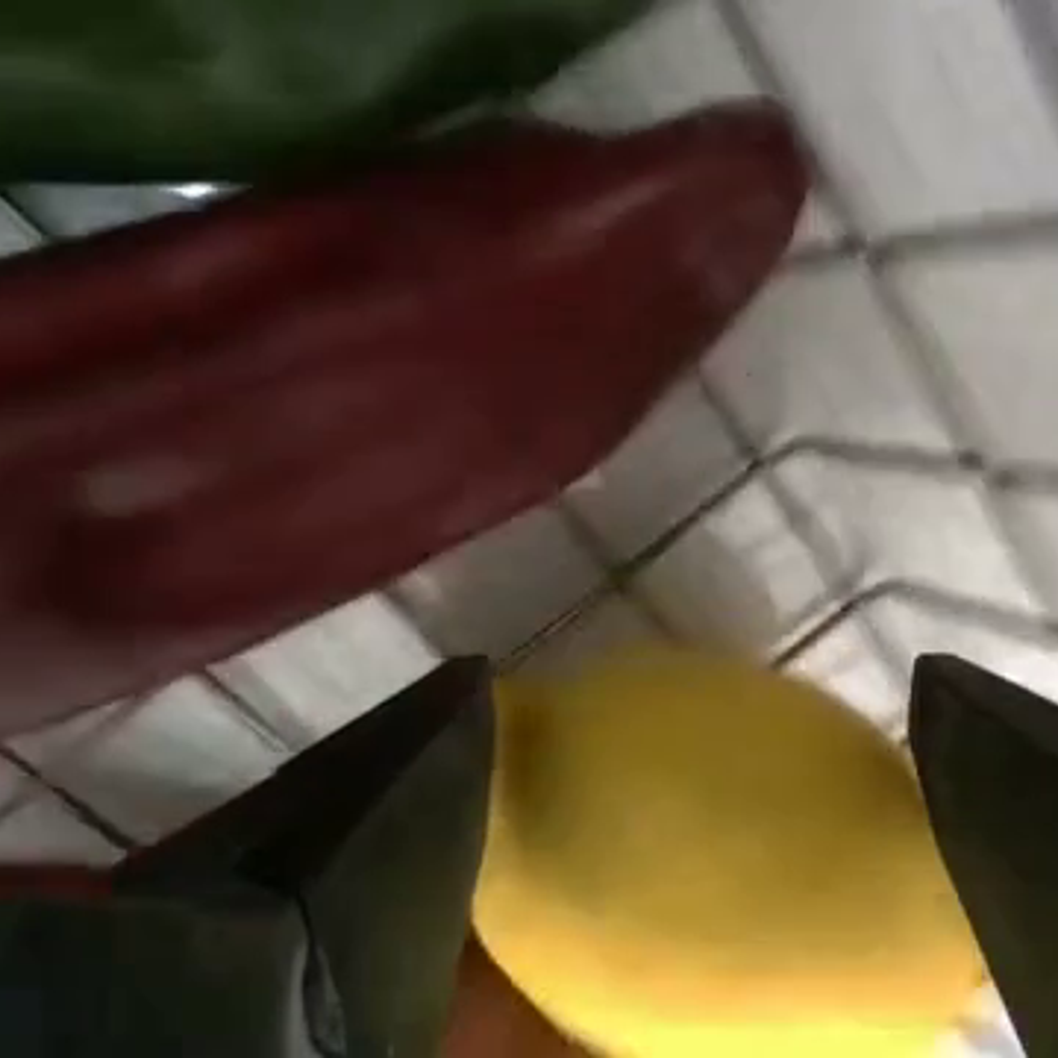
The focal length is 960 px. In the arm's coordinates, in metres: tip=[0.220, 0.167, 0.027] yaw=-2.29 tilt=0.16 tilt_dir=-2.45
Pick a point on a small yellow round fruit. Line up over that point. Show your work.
Small yellow round fruit: at (718, 915)
Going straight down, the gripper lands at: (642, 573)
Gap right in the picture ≈ -0.001 m
Gap up in the picture ≈ -0.022 m
Picture right, in the arm's axes = (cos(yaw), sin(yaw)) = (cos(-2.29), sin(-2.29)) = (-0.659, -0.752)
Picture up, in the arm's axes = (-sin(yaw), cos(yaw)) = (0.752, -0.659)
Move = gap right · picture right + gap up · picture up = -0.001 · (-0.659, -0.752) + (-0.022) · (0.752, -0.659) = (-0.016, 0.015) m
Target = tip + move = (0.220, 0.167) + (-0.016, 0.015) = (0.204, 0.182) m
Distance to move = √((-0.016)² + 0.015²) = 0.022 m
Lined up before moving (within 0.02 m)? 0.022 ≥ 0.02, so no
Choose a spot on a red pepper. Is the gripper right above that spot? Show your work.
Red pepper: at (166, 427)
Going straight down, the gripper lands at: (642, 573)
Gap right in the picture ≈ -0.057 m
Gap up in the picture ≈ 0.033 m
Picture right, in the arm's axes = (cos(yaw), sin(yaw)) = (cos(-2.29), sin(-2.29)) = (-0.659, -0.752)
Picture up, in the arm's axes = (-sin(yaw), cos(yaw)) = (0.752, -0.659)
Move = gap right · picture right + gap up · picture up = -0.057 · (-0.659, -0.752) + 0.033 · (0.752, -0.659) = (0.062, 0.021) m
Target = tip + move = (0.220, 0.167) + (0.062, 0.021) = (0.282, 0.188) m
Distance to move = √(0.062² + 0.021²) = 0.065 m
Lined up (within 0.02 m)? 0.065 ≥ 0.02, so no
